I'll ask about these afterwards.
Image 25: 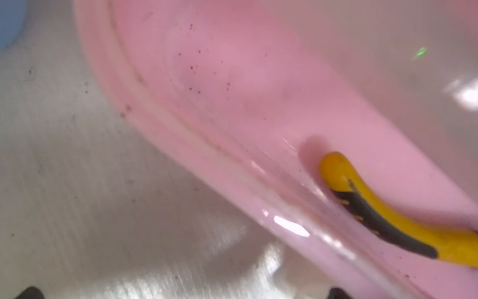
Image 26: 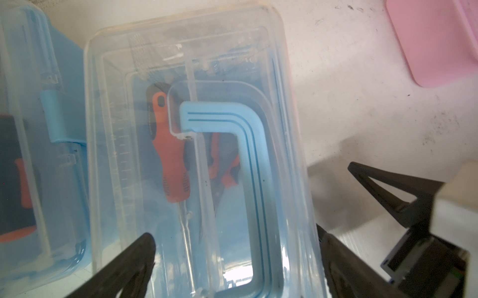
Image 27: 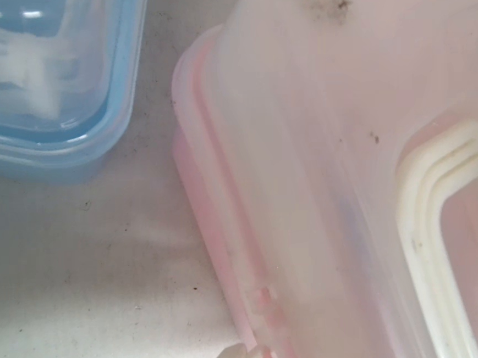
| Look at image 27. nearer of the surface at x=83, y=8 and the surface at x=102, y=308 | The surface at x=83, y=8 |
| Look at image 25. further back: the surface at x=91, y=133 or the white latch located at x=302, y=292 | The white latch located at x=302, y=292 |
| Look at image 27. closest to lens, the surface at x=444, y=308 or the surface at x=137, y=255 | The surface at x=444, y=308 |
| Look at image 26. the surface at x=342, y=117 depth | 23 cm |
